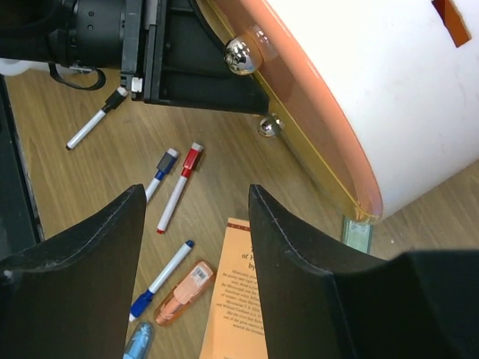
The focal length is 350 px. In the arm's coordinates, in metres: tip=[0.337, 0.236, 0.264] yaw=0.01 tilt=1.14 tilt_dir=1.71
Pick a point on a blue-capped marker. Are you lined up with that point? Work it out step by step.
Blue-capped marker: pixel (139, 306)
Spot straight below the gripper: (266, 220)
Error right in the picture ≈ -0.144 m
Error up in the picture ≈ -0.092 m
Picture right, in the arm's axes = (cos(yaw), sin(yaw)) = (cos(0.01), sin(0.01)) = (1.000, 0.010)
Picture up, in the arm's axes = (-sin(yaw), cos(yaw)) = (-0.010, 1.000)
Move = error right · picture right + error up · picture up = -0.144 · (1.000, 0.010) + (-0.092) · (-0.010, 1.000) = (-0.143, -0.093) m
New position = tip + move = (0.337, 0.236) + (-0.143, -0.093) = (0.194, 0.143) m
Length of the move = √((-0.143)² + (-0.093)²) = 0.171 m
Lined up (within 0.02 m)? 0.171 ≥ 0.02, so no
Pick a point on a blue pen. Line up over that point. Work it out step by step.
Blue pen: pixel (141, 341)
Spot straight below the gripper: (266, 220)
Error right in the picture ≈ -0.141 m
Error up in the picture ≈ -0.127 m
Picture right, in the arm's axes = (cos(yaw), sin(yaw)) = (cos(0.01), sin(0.01)) = (1.000, 0.010)
Picture up, in the arm's axes = (-sin(yaw), cos(yaw)) = (-0.010, 1.000)
Move = error right · picture right + error up · picture up = -0.141 · (1.000, 0.010) + (-0.127) · (-0.010, 1.000) = (-0.140, -0.128) m
New position = tip + move = (0.337, 0.236) + (-0.140, -0.128) = (0.197, 0.108) m
Length of the move = √((-0.140)² + (-0.128)²) = 0.190 m
Already lined up (within 0.02 m)? 0.190 ≥ 0.02, so no
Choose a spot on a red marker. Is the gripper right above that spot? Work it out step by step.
Red marker: pixel (194, 153)
Spot straight below the gripper: (266, 220)
Error right in the picture ≈ -0.076 m
Error up in the picture ≈ 0.077 m
Picture right, in the arm's axes = (cos(yaw), sin(yaw)) = (cos(0.01), sin(0.01)) = (1.000, 0.010)
Picture up, in the arm's axes = (-sin(yaw), cos(yaw)) = (-0.010, 1.000)
Move = error right · picture right + error up · picture up = -0.076 · (1.000, 0.010) + 0.077 · (-0.010, 1.000) = (-0.077, 0.076) m
New position = tip + move = (0.337, 0.236) + (-0.077, 0.076) = (0.260, 0.312) m
Length of the move = √((-0.077)² + 0.076²) = 0.108 m
Lined up (within 0.02 m)? 0.108 ≥ 0.02, so no
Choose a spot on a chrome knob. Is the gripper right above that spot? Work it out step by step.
Chrome knob: pixel (242, 55)
Spot straight below the gripper: (266, 220)
Error right in the picture ≈ 0.018 m (as if seen from straight overhead; perspective puts the point's pixel left of the landing spot)
Error up in the picture ≈ 0.076 m
Picture right, in the arm's axes = (cos(yaw), sin(yaw)) = (cos(0.01), sin(0.01)) = (1.000, 0.010)
Picture up, in the arm's axes = (-sin(yaw), cos(yaw)) = (-0.010, 1.000)
Move = error right · picture right + error up · picture up = 0.018 · (1.000, 0.010) + 0.076 · (-0.010, 1.000) = (0.017, 0.076) m
New position = tip + move = (0.337, 0.236) + (0.017, 0.076) = (0.354, 0.312) m
Length of the move = √(0.017² + 0.076²) = 0.078 m
Lined up (within 0.02 m)? 0.078 ≥ 0.02, so no
